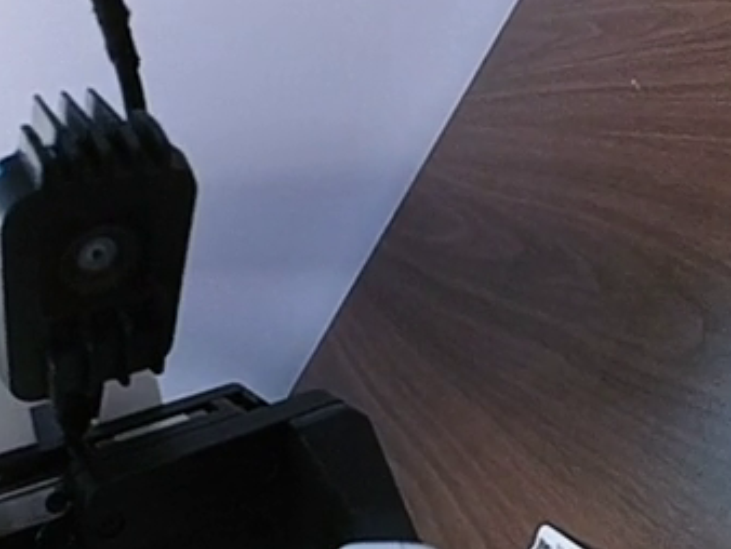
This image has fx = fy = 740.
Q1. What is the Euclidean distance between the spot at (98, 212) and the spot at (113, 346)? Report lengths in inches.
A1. About 1.3 inches

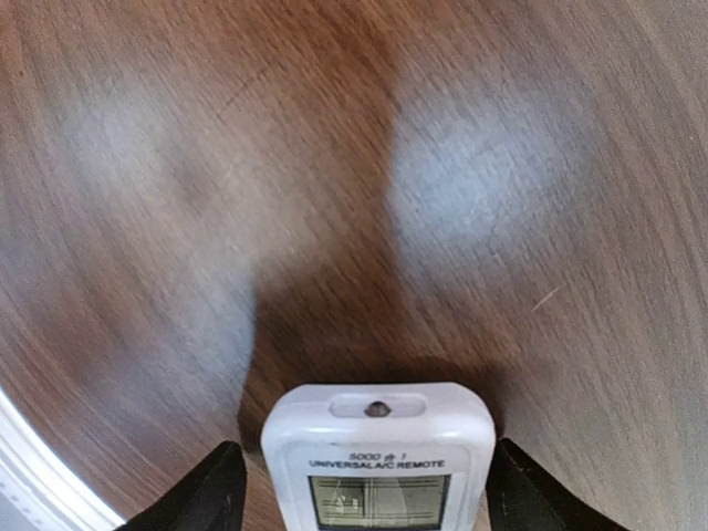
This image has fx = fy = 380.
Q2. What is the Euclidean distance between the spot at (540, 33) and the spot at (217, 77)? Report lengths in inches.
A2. About 2.6 inches

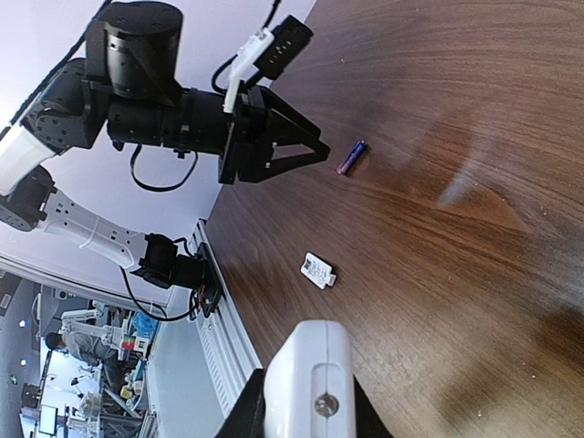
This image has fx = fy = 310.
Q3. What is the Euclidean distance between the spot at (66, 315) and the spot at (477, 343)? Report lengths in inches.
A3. About 60.3 inches

